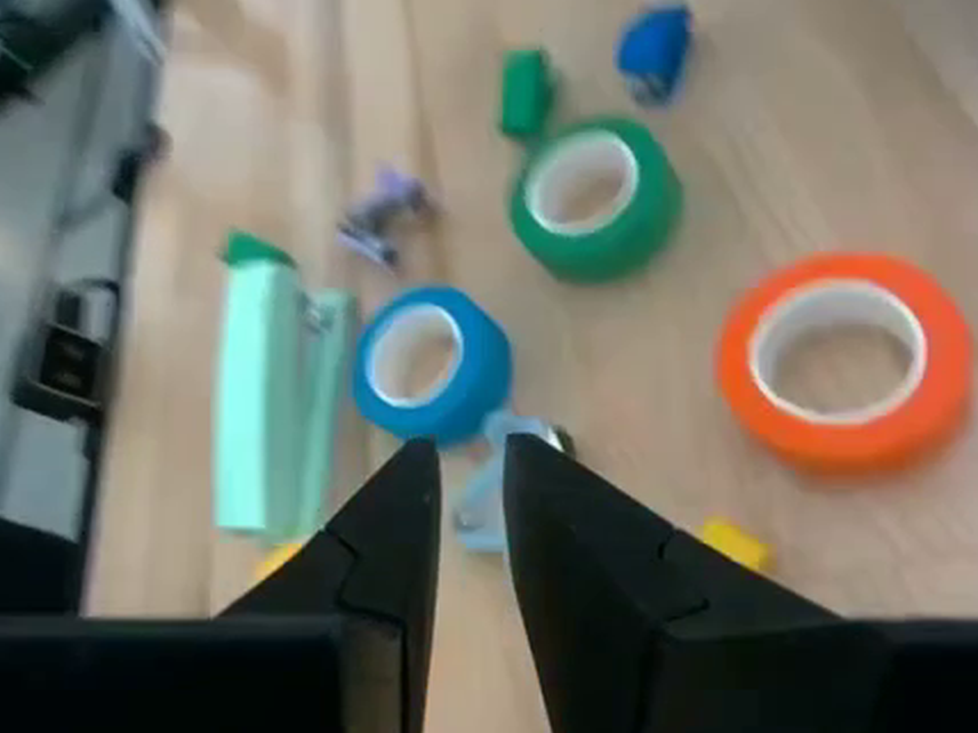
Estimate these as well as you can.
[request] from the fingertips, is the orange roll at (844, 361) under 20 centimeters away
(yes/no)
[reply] yes
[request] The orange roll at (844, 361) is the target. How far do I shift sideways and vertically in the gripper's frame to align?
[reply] right: 12.6 centimeters and down: 3.0 centimeters
